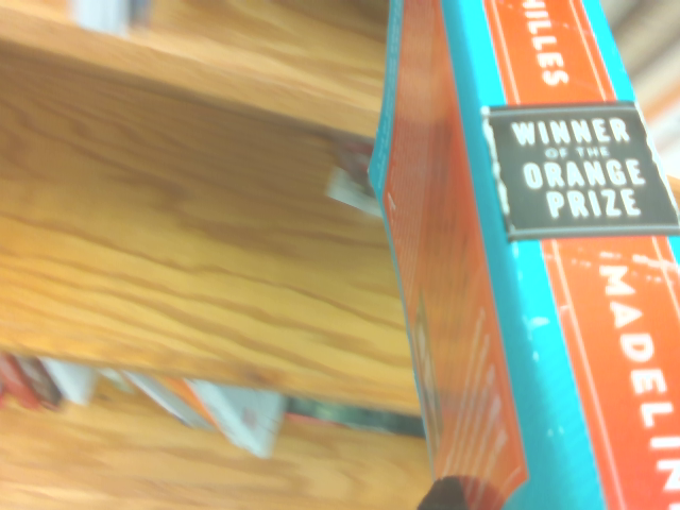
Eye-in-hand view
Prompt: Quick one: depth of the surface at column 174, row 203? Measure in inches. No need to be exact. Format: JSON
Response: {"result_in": 23}

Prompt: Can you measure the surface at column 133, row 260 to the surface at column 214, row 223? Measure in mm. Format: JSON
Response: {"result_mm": 80}

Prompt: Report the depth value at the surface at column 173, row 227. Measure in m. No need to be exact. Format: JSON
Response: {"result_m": 0.57}

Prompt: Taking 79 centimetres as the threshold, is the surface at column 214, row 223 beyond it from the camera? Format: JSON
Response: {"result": false}

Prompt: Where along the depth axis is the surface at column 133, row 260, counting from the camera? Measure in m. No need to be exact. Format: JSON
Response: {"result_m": 0.54}

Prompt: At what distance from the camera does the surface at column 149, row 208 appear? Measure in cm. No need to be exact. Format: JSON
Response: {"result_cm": 57}

